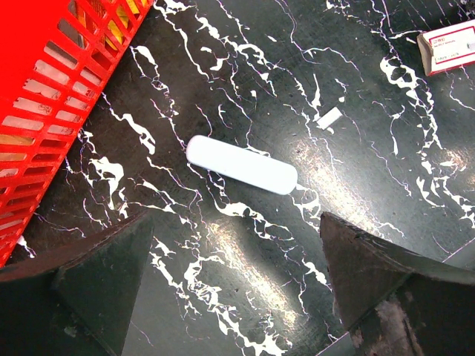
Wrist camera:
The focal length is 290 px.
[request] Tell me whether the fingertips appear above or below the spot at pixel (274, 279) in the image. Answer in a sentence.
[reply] The fingertips appear above the spot at pixel (274, 279) in the image.
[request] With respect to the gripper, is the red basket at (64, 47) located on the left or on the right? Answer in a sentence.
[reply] To grasp the red basket at (64, 47), the jaws have to slide left.
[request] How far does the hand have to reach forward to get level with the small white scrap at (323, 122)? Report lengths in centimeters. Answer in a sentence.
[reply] For the fingertips to be even with the small white scrap at (323, 122), the arm must advance 15.7 cm.
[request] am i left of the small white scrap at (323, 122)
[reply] Yep.
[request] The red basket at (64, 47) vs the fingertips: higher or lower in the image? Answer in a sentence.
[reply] In the image, the red basket at (64, 47) appears higher than the fingertips.
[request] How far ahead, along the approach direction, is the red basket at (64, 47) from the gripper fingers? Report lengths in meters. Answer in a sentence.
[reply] In the gripper's forward direction, the gap from the tips to the red basket at (64, 47) measures 0.130 m.
